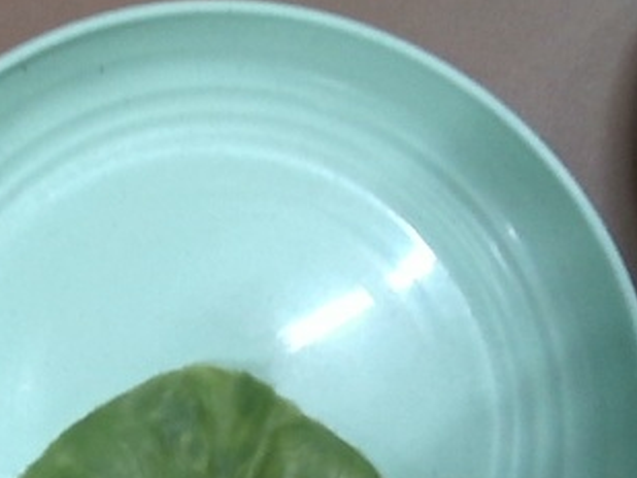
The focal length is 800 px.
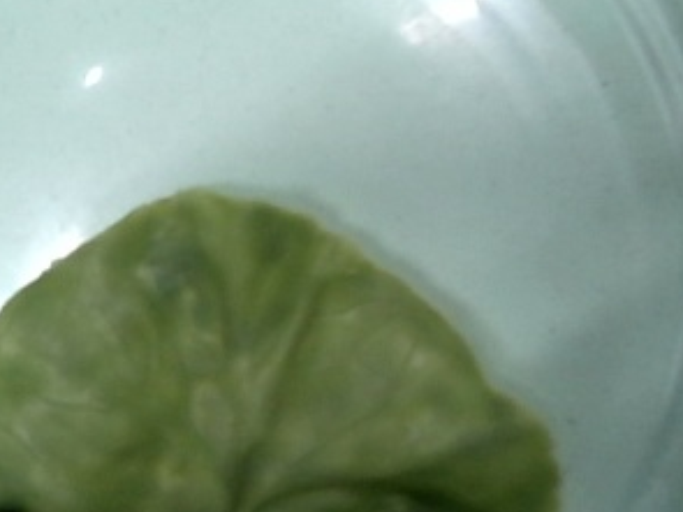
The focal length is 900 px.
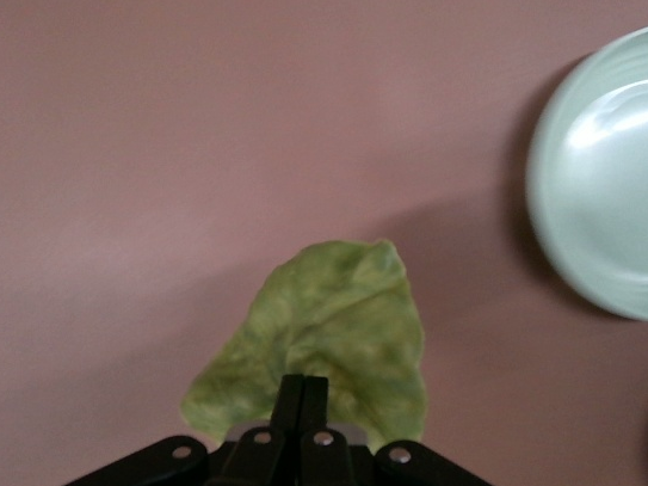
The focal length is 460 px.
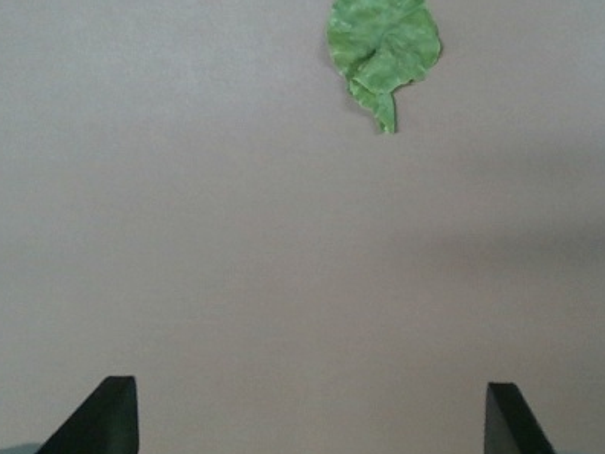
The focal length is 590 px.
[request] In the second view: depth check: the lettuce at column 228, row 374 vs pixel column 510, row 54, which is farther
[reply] Pixel column 510, row 54.
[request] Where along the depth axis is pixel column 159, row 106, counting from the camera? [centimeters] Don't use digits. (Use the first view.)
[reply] Twenty-one centimetres.
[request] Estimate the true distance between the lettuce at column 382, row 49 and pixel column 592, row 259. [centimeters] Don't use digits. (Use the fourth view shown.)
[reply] Thirty centimetres.
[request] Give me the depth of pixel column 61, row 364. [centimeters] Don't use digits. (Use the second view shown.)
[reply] Fourteen centimetres.
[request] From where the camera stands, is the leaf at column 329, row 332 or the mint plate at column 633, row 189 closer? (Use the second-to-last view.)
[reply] The leaf.
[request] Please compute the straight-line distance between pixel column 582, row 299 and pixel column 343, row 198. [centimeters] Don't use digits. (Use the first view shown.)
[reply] Seven centimetres.
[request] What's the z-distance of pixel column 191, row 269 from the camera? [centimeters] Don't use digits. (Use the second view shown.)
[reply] Fifteen centimetres.
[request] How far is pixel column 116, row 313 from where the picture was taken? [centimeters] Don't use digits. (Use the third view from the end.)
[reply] Fourteen centimetres.
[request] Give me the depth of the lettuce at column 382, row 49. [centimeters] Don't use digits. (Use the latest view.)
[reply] Fifty-six centimetres.
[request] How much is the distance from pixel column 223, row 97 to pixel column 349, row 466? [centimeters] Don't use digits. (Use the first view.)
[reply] Ten centimetres.
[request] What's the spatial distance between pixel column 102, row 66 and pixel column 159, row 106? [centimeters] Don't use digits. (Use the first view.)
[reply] Two centimetres.
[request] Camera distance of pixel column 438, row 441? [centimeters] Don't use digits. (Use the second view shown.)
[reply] Fourteen centimetres.
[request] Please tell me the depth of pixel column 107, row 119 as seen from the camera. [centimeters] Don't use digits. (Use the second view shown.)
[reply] Sixteen centimetres.
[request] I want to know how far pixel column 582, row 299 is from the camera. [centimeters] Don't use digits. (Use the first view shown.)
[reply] Twenty-one centimetres.
